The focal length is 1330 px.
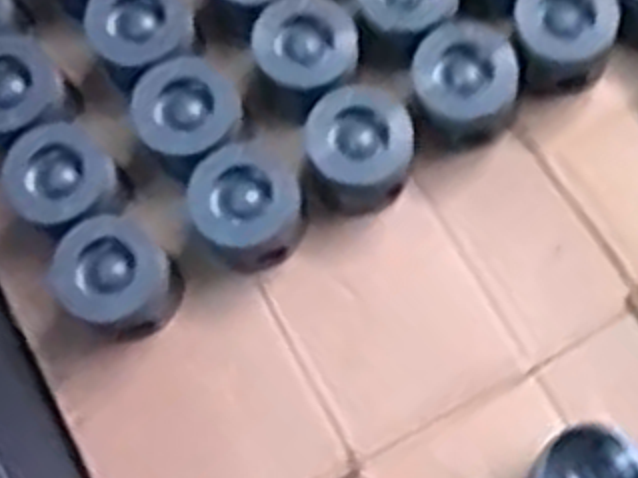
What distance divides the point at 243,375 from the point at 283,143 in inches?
7.69

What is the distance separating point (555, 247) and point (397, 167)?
0.149m

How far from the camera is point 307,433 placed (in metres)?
1.061

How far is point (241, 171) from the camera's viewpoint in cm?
105.3

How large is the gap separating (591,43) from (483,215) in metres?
0.168

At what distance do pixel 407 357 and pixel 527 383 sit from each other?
99 millimetres

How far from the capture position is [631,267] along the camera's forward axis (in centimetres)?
107.2

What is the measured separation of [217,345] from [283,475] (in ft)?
0.393

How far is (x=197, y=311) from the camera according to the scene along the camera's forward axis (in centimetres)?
109.9

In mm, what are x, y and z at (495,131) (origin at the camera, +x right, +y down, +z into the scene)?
(147, -90, 1104)

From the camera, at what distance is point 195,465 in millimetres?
1060

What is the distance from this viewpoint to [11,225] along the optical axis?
1.124 meters

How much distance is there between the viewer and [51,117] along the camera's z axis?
1094 mm

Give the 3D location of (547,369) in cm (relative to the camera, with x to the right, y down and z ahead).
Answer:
(18.2, 10.4, 105.9)

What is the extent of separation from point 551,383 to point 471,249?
13.1cm

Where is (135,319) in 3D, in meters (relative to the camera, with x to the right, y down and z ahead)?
(-0.143, 0.062, 1.059)

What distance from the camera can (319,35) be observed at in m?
1.088

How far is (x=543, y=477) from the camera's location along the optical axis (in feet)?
3.201
